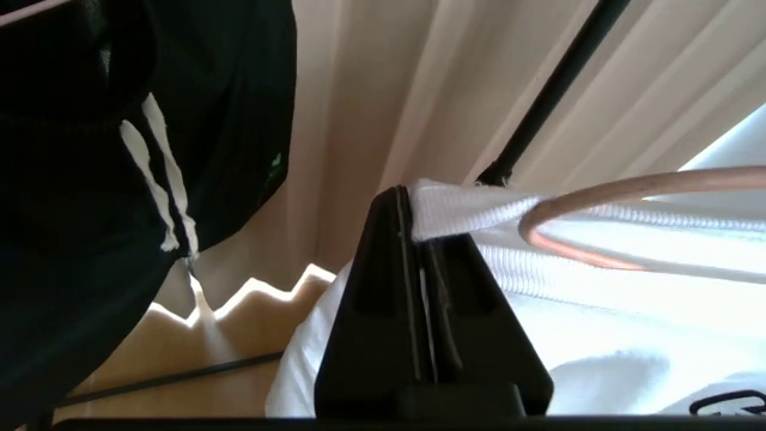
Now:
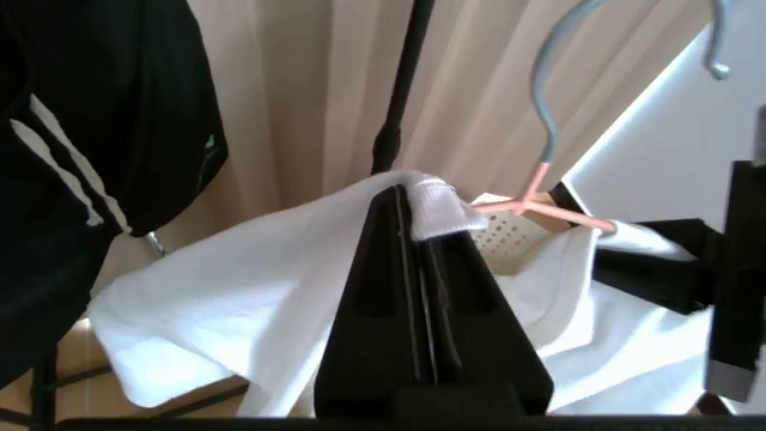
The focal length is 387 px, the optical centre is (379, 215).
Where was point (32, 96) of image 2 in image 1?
[150, 95]
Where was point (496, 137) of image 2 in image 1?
[550, 178]
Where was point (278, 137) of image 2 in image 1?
[336, 159]
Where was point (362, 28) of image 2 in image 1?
[451, 54]
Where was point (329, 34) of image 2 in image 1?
[417, 56]
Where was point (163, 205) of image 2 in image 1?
[221, 224]
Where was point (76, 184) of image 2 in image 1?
[163, 202]
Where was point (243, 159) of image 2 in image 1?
[295, 179]
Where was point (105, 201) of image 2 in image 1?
[184, 222]
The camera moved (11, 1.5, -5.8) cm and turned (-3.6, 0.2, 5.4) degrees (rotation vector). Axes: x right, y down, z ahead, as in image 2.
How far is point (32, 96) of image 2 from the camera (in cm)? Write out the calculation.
In image 1: (150, 95)
Lens distortion: small
Corrected for the turn = (150, 95) rotated by (3.6, -0.2, -5.4) degrees = (132, 90)
Disparity in x = 132 − 32 = 100 px
Pixels from centre = 132 − 379 = -247 px
Depth = (focal length × move right − pixels from centre × move ahead) / disparity = (387 × 11 − (-247) × (-5.8)) / 100 = (4257 − 1432.6) / 100 = 2824.4 / 100 = 28.2 cm
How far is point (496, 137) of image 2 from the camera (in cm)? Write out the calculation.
In image 1: (550, 178)
Lens distortion: small
Corrected for the turn = (550, 178) rotated by (3.6, -0.2, -5.4) degrees = (545, 137)
Disparity in x = 545 − 496 = 49 px
Pixels from centre = 545 − 379 = 166 px
Depth = (focal length × move right − pixels from centre × move ahead) / disparity = (387 × 11 − 166 × (-5.8)) / 49 = (4257 − (-962.8)) / 49 = 5219.8 / 49 = 106.5 cm
